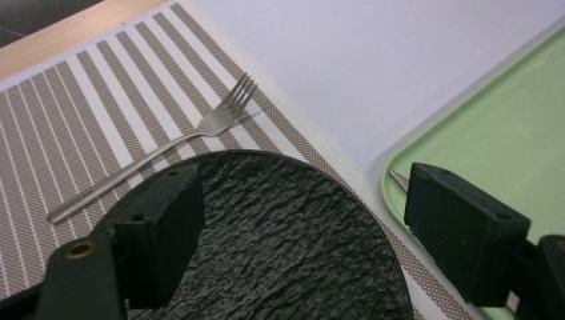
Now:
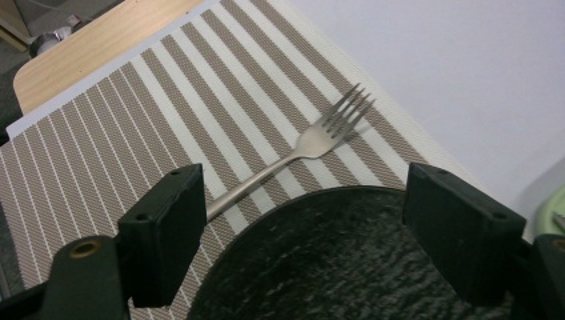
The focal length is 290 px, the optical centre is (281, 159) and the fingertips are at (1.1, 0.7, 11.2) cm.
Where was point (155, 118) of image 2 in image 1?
[80, 105]
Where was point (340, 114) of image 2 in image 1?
[235, 97]
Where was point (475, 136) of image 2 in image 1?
[343, 118]
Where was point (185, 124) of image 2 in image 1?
[107, 110]
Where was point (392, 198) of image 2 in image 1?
[265, 158]
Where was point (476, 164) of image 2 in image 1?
[342, 139]
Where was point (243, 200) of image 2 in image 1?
[144, 167]
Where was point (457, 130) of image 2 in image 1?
[330, 113]
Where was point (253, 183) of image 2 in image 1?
[156, 155]
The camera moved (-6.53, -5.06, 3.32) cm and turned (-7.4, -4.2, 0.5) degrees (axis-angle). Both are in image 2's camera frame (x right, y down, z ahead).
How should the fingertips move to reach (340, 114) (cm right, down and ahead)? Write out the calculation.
In image 1: (235, 97)
Lens distortion: small
With the camera's turn undone = (235, 97) rotated by (7.4, 4.2, -0.5) degrees = (255, 58)
Disparity in x = 255 - 340 = -85 px
Pixels from centre = 255 - 281 = -26 px
Depth = (focal length × move right - pixels from centre × move ahead) / disparity = (290 × (-6.53) - (-26) × 3.32) / (-85) = (-1893.7 - (-86.32)) / (-85) = -1807.38 / (-85) = 21.3 cm
Right of the camera = (x - centre x) × depth / focal length = (340 - 281) × 21.3 / 290 = 4.3 cm
Down from the camera = (y - centre y) × depth / focal length = (114 - 159) × 21.3 / 290 = -3.3 cm
From the fingertips = (right, down, depth) - fingertips = (4.3, -3.3, 21.3) - (1.1, 0.7, 11.2) = (3.2, -4.0, 10.1) cm
If I closed now, would that point be between the fingertips? no
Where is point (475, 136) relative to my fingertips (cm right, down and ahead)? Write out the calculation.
In image 1: (343, 118)
Lens distortion: small
With the camera's turn undone = (343, 118) rotated by (7.4, 4.2, -0.5) degrees = (367, 77)
Disparity in x = 367 - 475 = -108 px
Pixels from centre = 367 - 281 = 86 px
Depth = (focal length × move right - pixels from centre × move ahead) / disparity = (290 × (-6.53) - 86 × 3.32) / (-108) = (-1893.7 - 285.52) / (-108) = -2179.22 / (-108) = 20.2 cm
Right of the camera ≈ 13.7 cm
Down from the camera ≈ -1.6 cm
From the fingertips = (right, down, depth) - fingertips = (13.7, -1.6, 20.2) - (1.1, 0.7, 11.2) = (12.6, -2.3, 9.0) cm
If I closed now, would that point be between the fingertips? no
